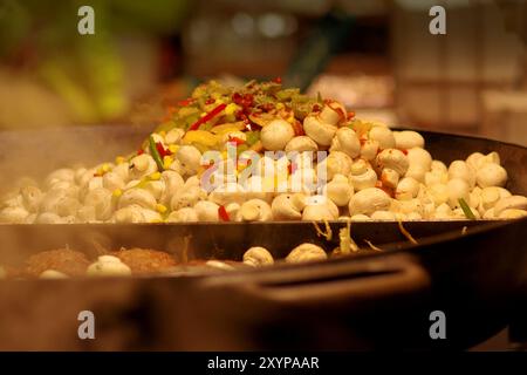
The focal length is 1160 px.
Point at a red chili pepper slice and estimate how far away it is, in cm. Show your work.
Position in the image: (207, 116)
Edges: (189, 129), (226, 104)
Apparent span = sqrt((226 - 189)^2 + (129 - 104)^2) = 45 px
Actual span ≈ 5.0 cm
Depth = focal length * actual span / apparent span = 1160 * 5.0 / 45 = 128.9 cm
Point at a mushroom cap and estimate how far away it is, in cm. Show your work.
Position in the image: (369, 202)
Edges: (349, 205), (390, 198)
Apparent span = sqrt((390 - 349)^2 + (205 - 198)^2) = 42 px
Actual span ≈ 4.2 cm
Depth = focal length * actual span / apparent span = 1160 * 4.2 / 42 = 116.0 cm
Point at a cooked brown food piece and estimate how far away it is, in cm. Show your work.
Position in the image: (145, 260)
Edges: (110, 254), (176, 264)
Apparent span = sqrt((176 - 110)^2 + (264 - 254)^2) = 67 px
Actual span ≈ 6.1 cm
Depth = focal length * actual span / apparent span = 1160 * 6.1 / 67 = 105.6 cm
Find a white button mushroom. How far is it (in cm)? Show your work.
Position in the image: (108, 267)
Edges: (88, 267), (129, 267)
Apparent span = 129 - 88 = 41 px
Actual span ≈ 3.6 cm
Depth = focal length * actual span / apparent span = 1160 * 3.6 / 41 = 101.9 cm
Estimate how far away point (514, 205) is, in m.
1.213
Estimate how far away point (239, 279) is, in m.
0.912
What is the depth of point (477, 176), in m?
1.318
